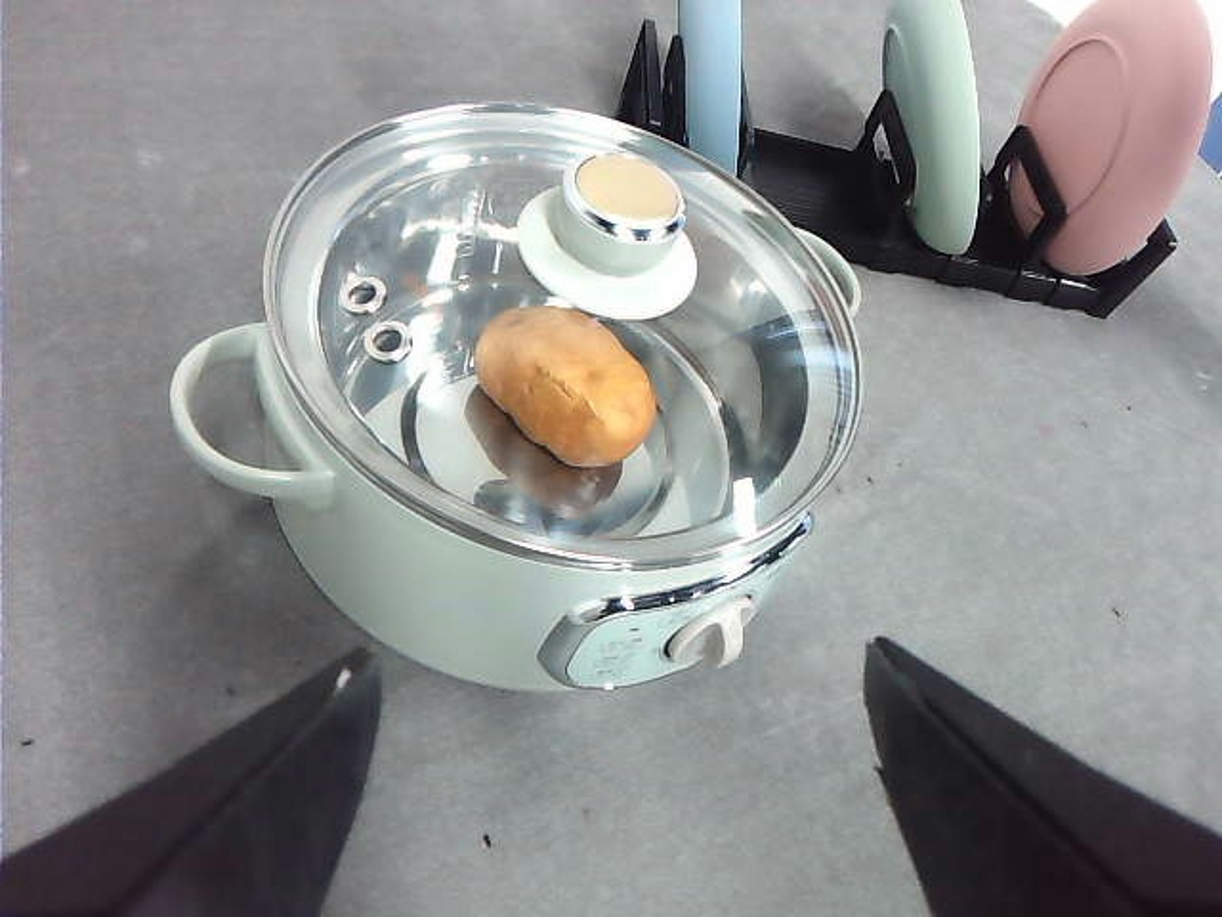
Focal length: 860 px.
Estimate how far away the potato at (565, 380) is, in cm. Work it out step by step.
True size ≈ 8.9 cm
Edge pixels: (500, 315), (632, 447)
Apparent size = √((632 - 500)² + (447 - 315)²) = 187 px
Distance from the camera = focal length × true size / apparent size = 860 × 8.9 / 187 = 40.9 cm
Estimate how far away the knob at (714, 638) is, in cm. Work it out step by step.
True size ≈ 3.4 cm
Edge pixels: (672, 660), (747, 622)
Apparent size = √((747 - 672)² + (660 - 622)²) = 84 px
Distance from the camera = focal length × true size / apparent size = 860 × 3.4 / 84 = 34.8 cm
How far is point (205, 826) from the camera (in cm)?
8.0
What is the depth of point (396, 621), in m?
0.344
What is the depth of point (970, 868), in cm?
9.5
